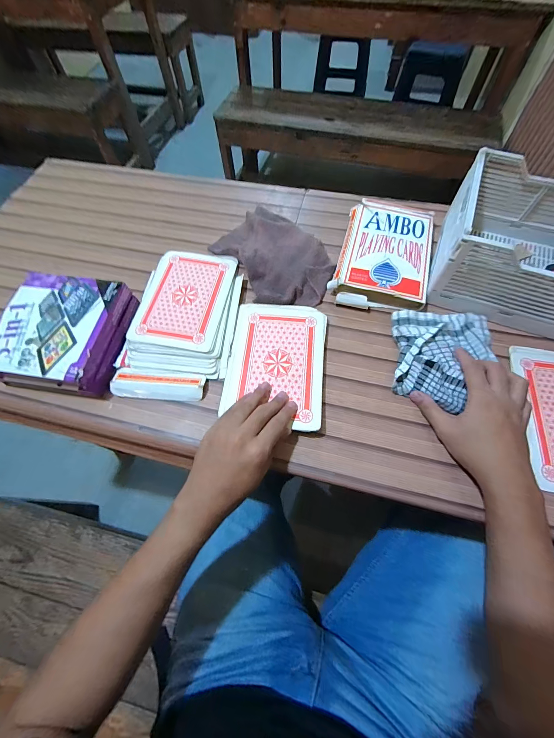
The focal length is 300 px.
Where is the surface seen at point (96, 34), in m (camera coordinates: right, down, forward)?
(-0.811, -1.507, 1.343)

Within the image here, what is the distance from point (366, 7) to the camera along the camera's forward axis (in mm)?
1111

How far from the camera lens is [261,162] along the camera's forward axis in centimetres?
179.7

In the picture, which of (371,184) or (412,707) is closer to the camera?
(412,707)

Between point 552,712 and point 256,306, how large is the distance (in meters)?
0.504

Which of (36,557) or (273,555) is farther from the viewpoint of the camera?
(36,557)

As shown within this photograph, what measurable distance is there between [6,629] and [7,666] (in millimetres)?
56

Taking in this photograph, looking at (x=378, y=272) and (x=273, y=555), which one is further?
(x=273, y=555)

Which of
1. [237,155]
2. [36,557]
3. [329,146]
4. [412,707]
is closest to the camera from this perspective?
[412,707]

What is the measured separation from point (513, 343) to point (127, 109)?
7.099ft

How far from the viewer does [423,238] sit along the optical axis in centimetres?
49.3

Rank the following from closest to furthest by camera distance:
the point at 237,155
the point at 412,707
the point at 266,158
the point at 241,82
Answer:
the point at 412,707
the point at 241,82
the point at 237,155
the point at 266,158

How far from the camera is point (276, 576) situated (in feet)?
1.515

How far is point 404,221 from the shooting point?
508 millimetres

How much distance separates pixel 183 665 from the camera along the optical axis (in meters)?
0.413

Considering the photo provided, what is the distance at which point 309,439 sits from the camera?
0.374m

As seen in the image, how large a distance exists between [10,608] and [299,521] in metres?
0.720

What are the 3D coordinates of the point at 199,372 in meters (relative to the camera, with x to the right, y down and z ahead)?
(-0.109, 0.004, 0.417)

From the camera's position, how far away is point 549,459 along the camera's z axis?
1.169 feet

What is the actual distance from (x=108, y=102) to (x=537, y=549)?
2225mm

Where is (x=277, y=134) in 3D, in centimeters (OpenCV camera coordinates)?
(0.4, -102.8, 130.7)

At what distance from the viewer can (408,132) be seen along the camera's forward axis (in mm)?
1209

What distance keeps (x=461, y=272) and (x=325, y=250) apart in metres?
0.215
